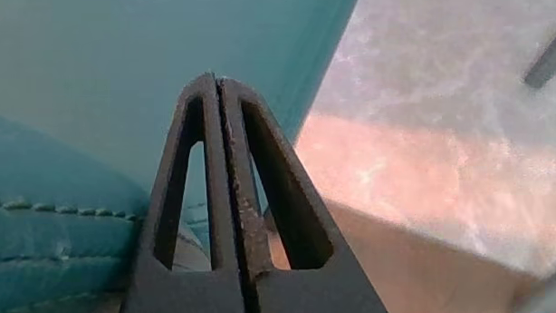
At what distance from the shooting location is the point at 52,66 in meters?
0.23

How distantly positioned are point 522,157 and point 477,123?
0.08 meters

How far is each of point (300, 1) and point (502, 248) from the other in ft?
2.41

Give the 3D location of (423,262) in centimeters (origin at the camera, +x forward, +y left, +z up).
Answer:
(87.3, -19.7, -14.6)

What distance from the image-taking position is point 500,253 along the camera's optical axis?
0.90m

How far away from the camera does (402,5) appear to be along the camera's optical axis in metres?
1.13

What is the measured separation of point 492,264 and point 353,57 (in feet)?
1.29

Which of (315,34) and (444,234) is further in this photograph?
(444,234)

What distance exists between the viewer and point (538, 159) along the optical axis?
3.237 ft

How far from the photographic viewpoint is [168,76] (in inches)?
8.99

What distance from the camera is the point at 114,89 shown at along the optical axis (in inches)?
8.78

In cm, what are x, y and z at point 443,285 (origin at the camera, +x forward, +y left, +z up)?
(86.2, -22.0, -17.4)

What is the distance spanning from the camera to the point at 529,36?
111.7cm

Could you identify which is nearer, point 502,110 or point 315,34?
point 315,34

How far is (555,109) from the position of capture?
3.416 ft

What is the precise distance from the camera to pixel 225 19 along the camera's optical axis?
24.8 cm

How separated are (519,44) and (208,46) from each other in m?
0.99

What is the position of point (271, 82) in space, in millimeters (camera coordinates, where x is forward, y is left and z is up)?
(243, 4, 31)

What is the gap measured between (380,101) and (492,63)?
0.22 meters

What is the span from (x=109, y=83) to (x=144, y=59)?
1.8 cm
